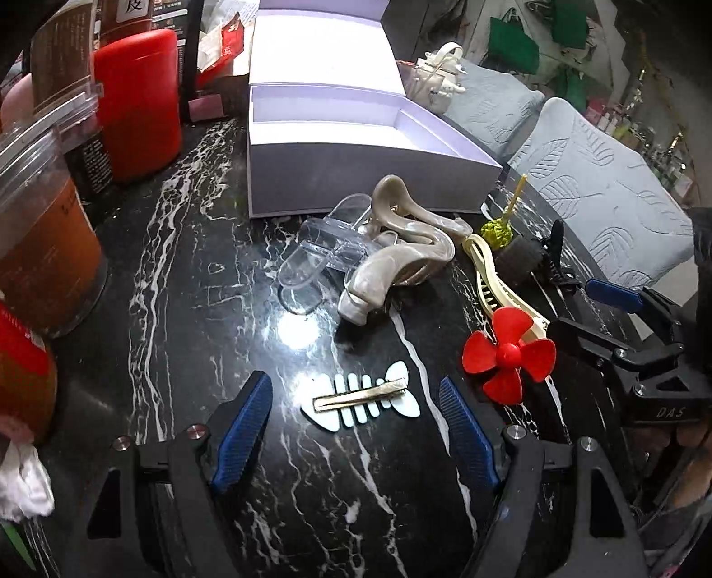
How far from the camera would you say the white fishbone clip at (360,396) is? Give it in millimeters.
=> Estimated at 119 millimetres.
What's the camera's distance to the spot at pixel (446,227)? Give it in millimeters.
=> 172 millimetres from the camera.
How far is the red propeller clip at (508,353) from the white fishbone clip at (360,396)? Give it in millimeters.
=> About 81 millimetres.
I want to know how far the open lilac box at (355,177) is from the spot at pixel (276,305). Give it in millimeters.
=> 107 millimetres
